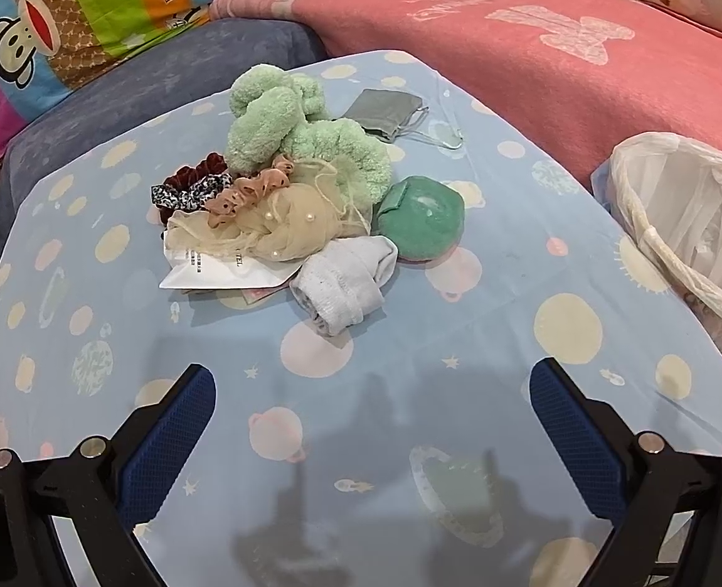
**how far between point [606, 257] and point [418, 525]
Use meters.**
0.241 meters

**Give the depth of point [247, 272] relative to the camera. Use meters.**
0.256 meters

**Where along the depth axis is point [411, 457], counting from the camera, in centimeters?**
21.0 centimeters

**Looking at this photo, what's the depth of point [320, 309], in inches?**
9.0 inches

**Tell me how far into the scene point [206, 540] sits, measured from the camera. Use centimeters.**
18.8 centimeters

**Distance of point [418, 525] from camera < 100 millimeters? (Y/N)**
N

